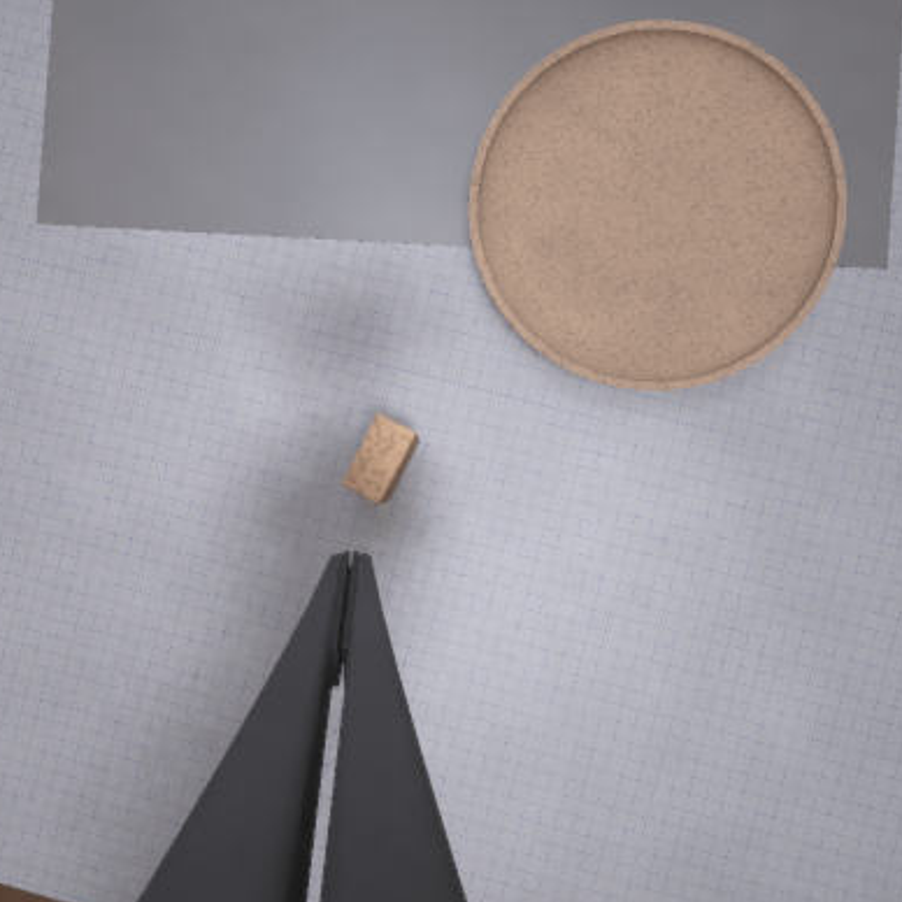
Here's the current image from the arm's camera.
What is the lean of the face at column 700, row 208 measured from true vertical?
about 90°
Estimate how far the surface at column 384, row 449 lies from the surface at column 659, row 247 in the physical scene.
about 17.9 centimeters
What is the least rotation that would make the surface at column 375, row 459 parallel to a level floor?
about 0°
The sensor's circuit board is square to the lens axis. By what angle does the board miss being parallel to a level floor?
about 3°
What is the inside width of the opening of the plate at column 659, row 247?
about 17.4 centimeters
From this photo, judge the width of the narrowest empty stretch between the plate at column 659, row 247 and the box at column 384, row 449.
about 7.2 centimeters
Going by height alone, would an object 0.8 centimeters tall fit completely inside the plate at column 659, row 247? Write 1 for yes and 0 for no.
1
